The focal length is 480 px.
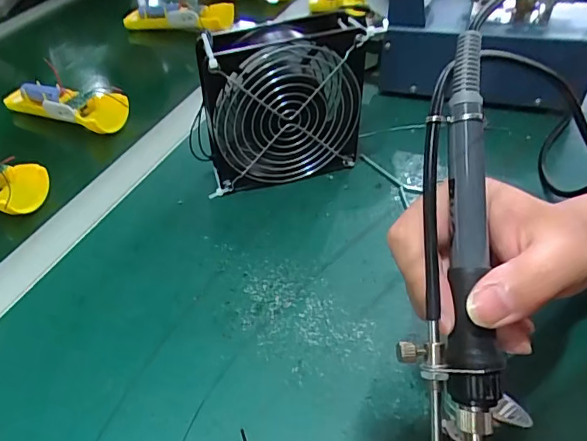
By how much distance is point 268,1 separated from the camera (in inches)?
30.44

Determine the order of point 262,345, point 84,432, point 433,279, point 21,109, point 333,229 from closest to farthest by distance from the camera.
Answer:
point 433,279 → point 84,432 → point 262,345 → point 333,229 → point 21,109

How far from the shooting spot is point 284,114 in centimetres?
36.4

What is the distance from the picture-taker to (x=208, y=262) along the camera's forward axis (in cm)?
35.0

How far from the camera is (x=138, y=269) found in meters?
0.344

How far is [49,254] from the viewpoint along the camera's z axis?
353 mm

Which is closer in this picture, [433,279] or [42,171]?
[433,279]

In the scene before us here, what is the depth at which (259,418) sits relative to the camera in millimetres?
267

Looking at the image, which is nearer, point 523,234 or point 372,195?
point 523,234

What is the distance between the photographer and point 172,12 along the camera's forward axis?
2.145 feet

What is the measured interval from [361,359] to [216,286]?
0.357 ft

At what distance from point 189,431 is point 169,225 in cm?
16.8

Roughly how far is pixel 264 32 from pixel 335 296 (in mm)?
192

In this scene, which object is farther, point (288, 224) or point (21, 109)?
point (21, 109)

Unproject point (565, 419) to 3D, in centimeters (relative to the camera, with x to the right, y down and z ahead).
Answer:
(13.9, 10.3, 26.6)

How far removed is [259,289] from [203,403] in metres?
0.088

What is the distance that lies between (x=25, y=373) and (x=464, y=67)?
0.958 ft

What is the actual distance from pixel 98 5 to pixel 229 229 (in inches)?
35.73

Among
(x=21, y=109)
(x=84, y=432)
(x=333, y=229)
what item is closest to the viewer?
(x=84, y=432)

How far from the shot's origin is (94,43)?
117.4cm

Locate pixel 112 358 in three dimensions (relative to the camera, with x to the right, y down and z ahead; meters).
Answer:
(-0.114, 0.087, 0.288)

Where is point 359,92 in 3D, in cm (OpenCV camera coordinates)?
(4.9, -9.6, 36.9)

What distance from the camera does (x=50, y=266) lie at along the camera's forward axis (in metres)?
0.346
